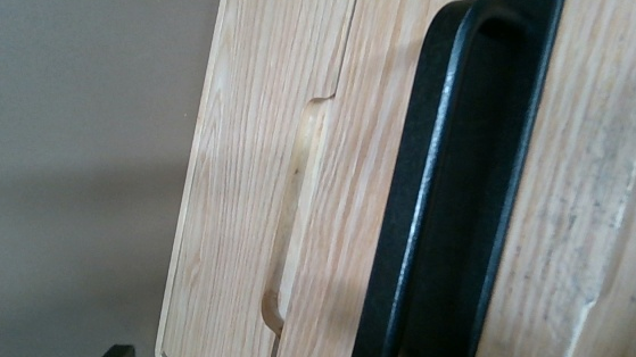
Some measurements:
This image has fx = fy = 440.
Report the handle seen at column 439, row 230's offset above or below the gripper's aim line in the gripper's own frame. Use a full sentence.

To line the gripper up with the handle seen at column 439, row 230 in its own frame, it must move 4.4 centimeters up.

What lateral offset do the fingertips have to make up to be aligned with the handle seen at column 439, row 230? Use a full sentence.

Centering the tool tip on the handle seen at column 439, row 230 calls for a sideways translation of 5.7 centimeters to the right.

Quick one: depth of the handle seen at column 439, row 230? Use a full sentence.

Relative to the camera, the handle seen at column 439, row 230 sits at a depth of 13.6 centimeters.

